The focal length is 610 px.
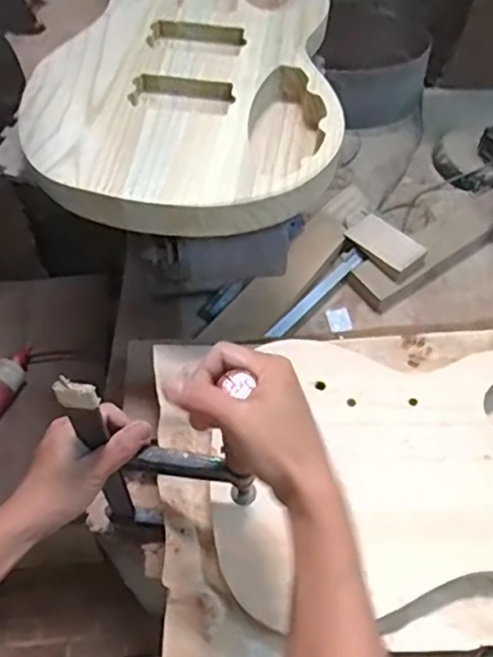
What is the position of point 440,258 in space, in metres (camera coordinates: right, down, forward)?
(0.287, -0.102, 0.930)

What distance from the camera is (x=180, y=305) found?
89.4cm

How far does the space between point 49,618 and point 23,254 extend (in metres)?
0.827

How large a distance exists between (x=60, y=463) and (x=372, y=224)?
614 mm

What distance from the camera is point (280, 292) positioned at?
88.9 centimetres

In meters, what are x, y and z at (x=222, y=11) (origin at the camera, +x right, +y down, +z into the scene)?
(-0.028, -0.363, 0.740)

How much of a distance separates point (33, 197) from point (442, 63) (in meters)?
0.885

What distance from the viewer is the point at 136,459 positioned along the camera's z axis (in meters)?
0.546

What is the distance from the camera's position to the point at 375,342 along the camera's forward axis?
27.70 inches

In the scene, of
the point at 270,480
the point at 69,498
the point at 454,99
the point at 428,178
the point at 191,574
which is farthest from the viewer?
the point at 454,99

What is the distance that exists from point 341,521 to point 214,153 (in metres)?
0.381

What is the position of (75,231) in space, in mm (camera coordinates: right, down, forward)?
(-398, -223, 1441)

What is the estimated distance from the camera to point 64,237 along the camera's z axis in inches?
57.06

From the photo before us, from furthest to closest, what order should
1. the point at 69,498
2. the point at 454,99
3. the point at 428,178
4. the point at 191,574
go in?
the point at 454,99 > the point at 428,178 > the point at 191,574 > the point at 69,498

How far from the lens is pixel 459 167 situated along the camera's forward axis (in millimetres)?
1032

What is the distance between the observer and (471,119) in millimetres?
1179

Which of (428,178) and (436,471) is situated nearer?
(436,471)

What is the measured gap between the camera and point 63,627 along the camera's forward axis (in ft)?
4.163

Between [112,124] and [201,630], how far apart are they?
1.630ft

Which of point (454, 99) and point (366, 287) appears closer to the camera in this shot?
point (366, 287)

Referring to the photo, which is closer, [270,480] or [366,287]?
[270,480]

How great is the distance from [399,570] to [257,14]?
24.65 inches

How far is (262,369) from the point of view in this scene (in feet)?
1.401
